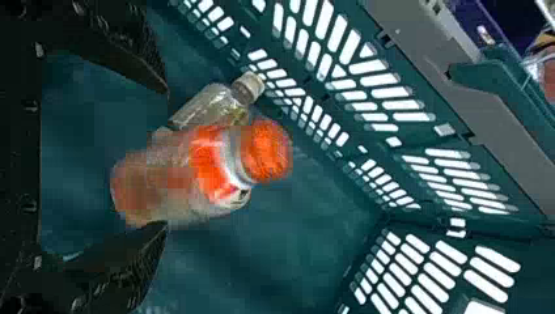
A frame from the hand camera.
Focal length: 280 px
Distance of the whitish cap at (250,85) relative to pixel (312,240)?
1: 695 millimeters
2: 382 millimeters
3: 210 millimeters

3

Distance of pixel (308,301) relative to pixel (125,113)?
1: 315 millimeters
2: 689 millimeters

1

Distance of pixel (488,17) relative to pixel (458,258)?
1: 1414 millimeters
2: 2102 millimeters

1

